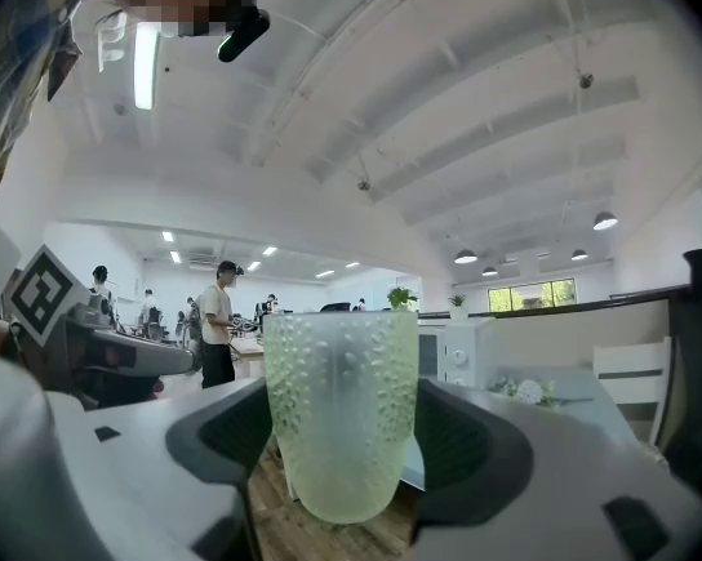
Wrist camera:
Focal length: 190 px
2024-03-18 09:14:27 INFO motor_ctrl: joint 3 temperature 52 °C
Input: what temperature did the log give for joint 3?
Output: 52 °C
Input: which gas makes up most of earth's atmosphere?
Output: nitrogen
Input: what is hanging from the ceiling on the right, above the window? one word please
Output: lamps
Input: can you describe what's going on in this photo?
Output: a gripper is holding a pale green, bumpy cup up close in a big white room with a high ceiling. several people are standing or working in the background on the left, and there's a white chair and some plants on the right.
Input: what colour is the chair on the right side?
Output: white
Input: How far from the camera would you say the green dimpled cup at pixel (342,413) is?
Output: 6.6 centimeters
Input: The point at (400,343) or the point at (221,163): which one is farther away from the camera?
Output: the point at (221,163)
